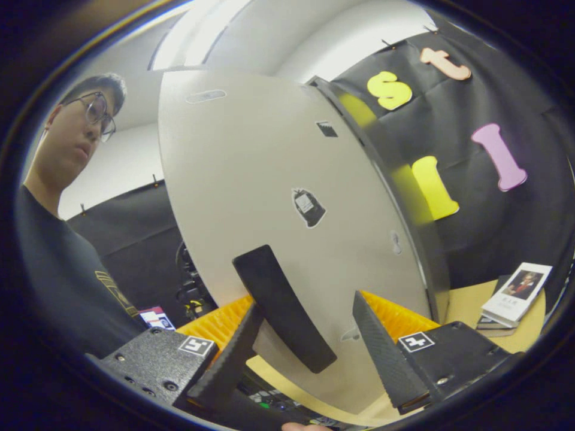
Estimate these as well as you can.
### How far from the camera would you say the spot at pixel (155,340) is? Measure in cm. Answer in a sentence.
The camera sees the spot at pixel (155,340) at a depth of 6 cm.

### Compare the spot at pixel (144,291) with the spot at pixel (411,152): which one is closer to the camera? Answer in a sentence.
Weighing the spot at pixel (144,291) against the spot at pixel (411,152) for camera distance, the nearer is the spot at pixel (411,152).

### Am I right that the spot at pixel (212,327) is closer to the camera than the spot at pixel (465,239), or not?
Yes

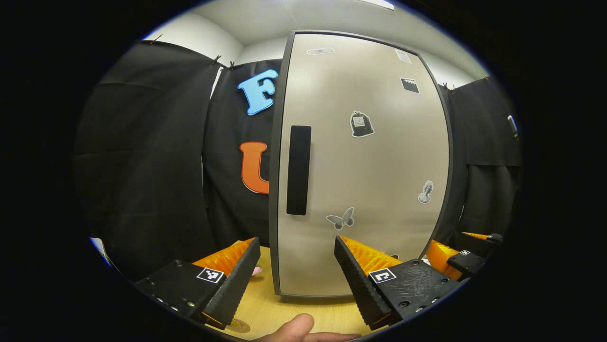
### How far from the camera would you say the spot at pixel (211,94) is? Measure in cm. Answer in a sentence.
The camera sees the spot at pixel (211,94) at a depth of 74 cm.

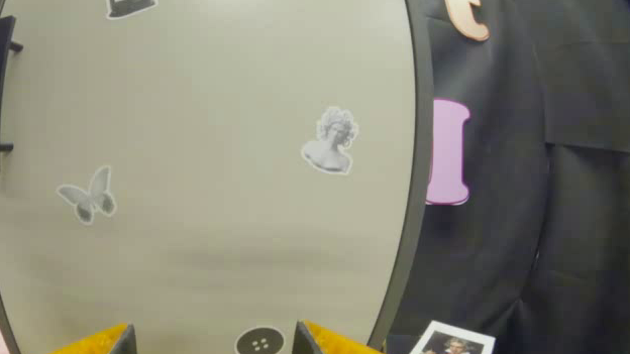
### How far from the camera would you say the spot at pixel (358,335) is? Measure in cm. Answer in a sentence.
The camera sees the spot at pixel (358,335) at a depth of 24 cm.

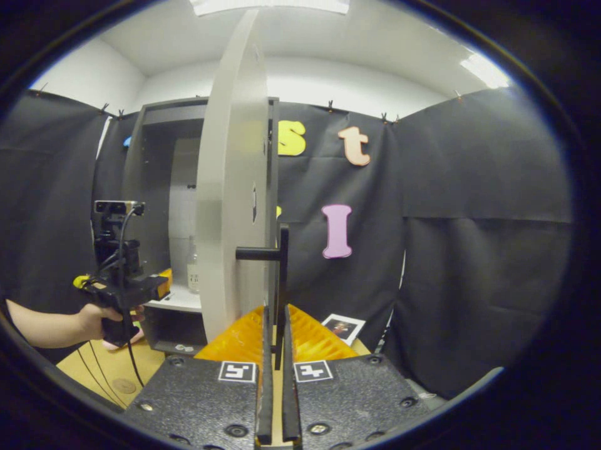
### How far from the camera would you say the spot at pixel (173,346) is? Measure in cm. Answer in a sentence.
The camera sees the spot at pixel (173,346) at a depth of 39 cm.

